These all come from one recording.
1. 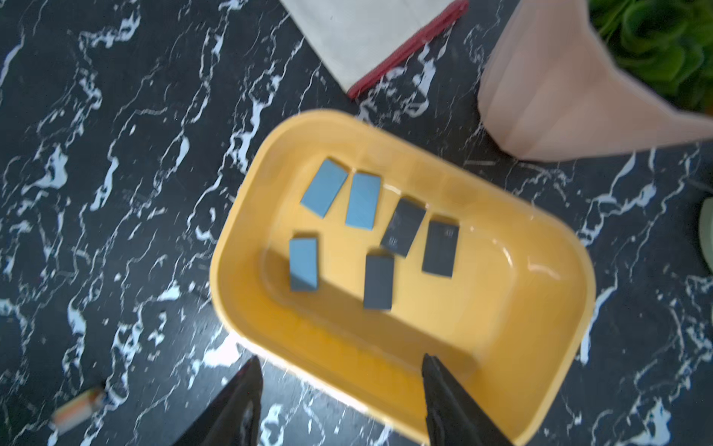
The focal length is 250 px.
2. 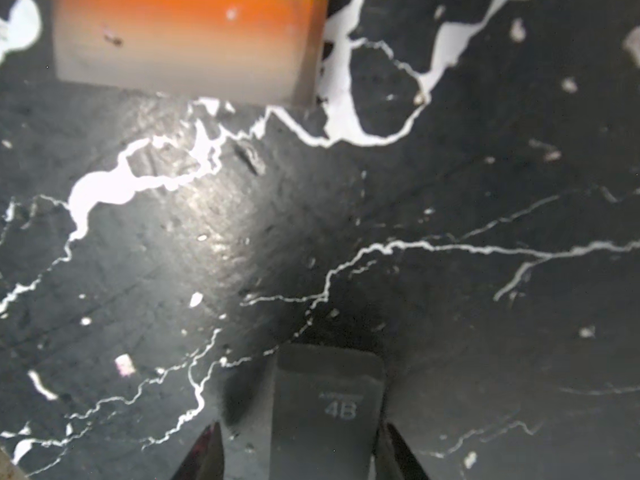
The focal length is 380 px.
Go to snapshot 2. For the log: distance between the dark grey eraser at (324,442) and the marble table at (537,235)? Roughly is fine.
It comes to 6 cm.
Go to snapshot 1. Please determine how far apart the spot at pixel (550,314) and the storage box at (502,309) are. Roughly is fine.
The distance is about 4 cm.
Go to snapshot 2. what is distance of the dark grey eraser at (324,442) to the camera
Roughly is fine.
The depth is 9 cm.
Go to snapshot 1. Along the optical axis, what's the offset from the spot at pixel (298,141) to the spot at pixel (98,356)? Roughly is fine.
Looks like 4 cm.
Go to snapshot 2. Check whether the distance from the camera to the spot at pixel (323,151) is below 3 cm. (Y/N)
N
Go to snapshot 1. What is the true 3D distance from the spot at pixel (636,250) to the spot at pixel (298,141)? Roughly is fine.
Roughly 31 cm in a straight line.
